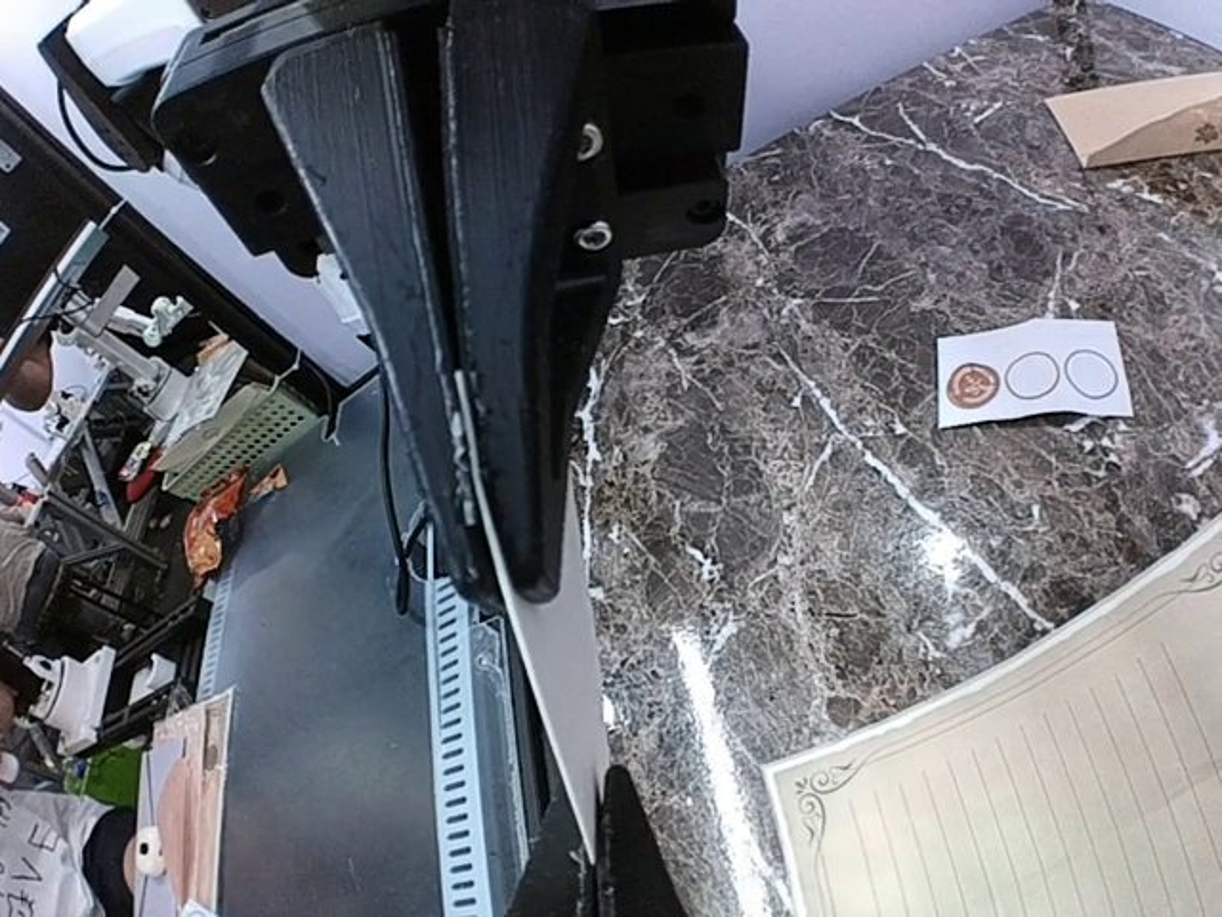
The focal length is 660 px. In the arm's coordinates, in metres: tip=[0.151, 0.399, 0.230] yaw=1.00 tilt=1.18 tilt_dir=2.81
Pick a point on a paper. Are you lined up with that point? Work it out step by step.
Paper: pixel (1045, 363)
Going straight down, the gripper lands at: (846, 845)
Offset right in the picture: about 0.166 m
Offset up in the picture: about 0.210 m
Picture right, in the arm's axes = (cos(yaw), sin(yaw)) = (cos(1.00), sin(1.00)) = (0.540, 0.841)
Picture up, in the arm's axes = (-sin(yaw), cos(yaw)) = (-0.841, 0.540)
Move = offset right * picture right + offset up * picture up = 0.166 * (0.540, 0.841) + 0.210 * (-0.841, 0.540) = (-0.087, 0.253) m
Goal = tip + move = (0.151, 0.399) + (-0.087, 0.253) = (0.064, 0.652) m
Length of the move = sqrt((-0.087)^2 + 0.253^2) = 0.268 m
Lined up (within 0.02 m)? 0.268 >= 0.02, so no
